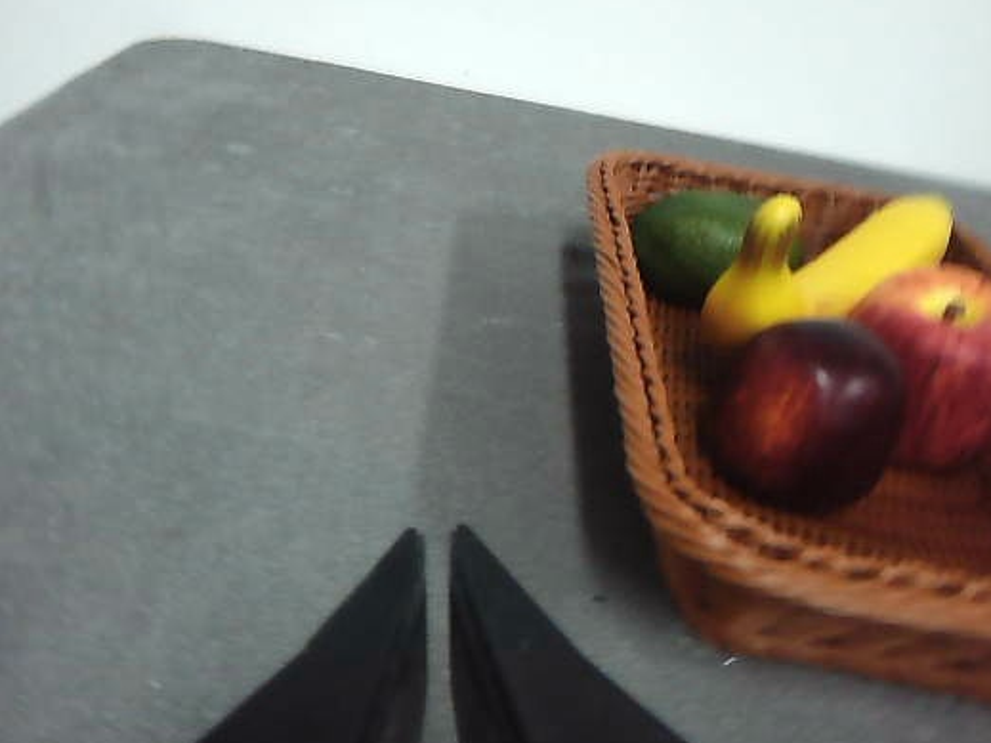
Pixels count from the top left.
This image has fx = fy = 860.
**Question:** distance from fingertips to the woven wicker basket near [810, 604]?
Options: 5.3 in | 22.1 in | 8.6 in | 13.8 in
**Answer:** 5.3 in

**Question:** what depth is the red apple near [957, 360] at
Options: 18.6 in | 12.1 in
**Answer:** 12.1 in

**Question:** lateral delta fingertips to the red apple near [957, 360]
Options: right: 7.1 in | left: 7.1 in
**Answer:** right: 7.1 in

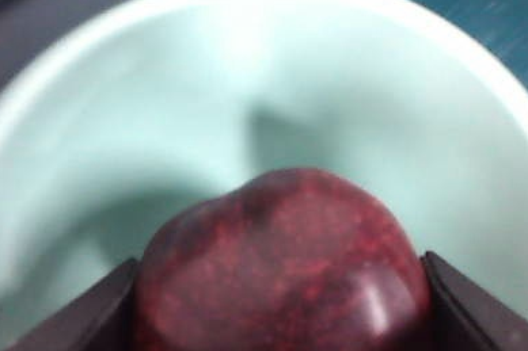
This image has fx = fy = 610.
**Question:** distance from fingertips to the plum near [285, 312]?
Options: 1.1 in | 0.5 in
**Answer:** 1.1 in

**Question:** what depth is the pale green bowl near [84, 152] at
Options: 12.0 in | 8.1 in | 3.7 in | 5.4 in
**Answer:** 5.4 in

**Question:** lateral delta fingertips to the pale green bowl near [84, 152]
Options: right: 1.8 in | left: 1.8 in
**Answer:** left: 1.8 in

